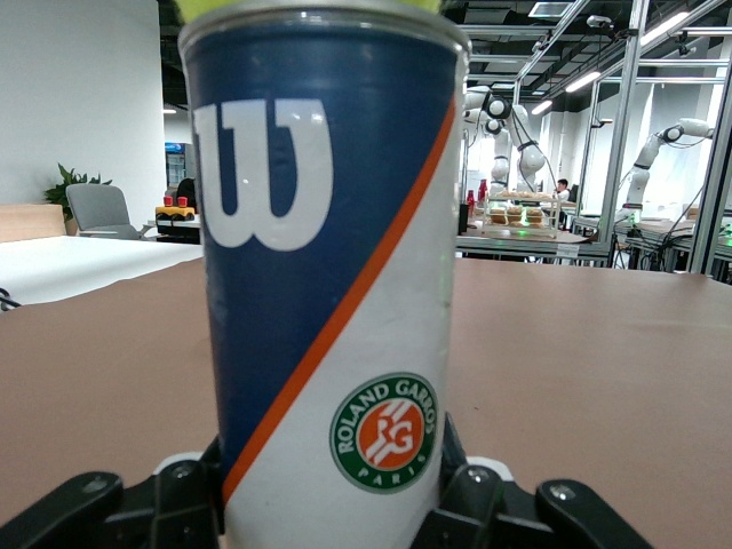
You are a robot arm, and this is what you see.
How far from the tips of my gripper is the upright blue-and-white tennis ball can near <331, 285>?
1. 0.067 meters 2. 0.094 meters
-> 2
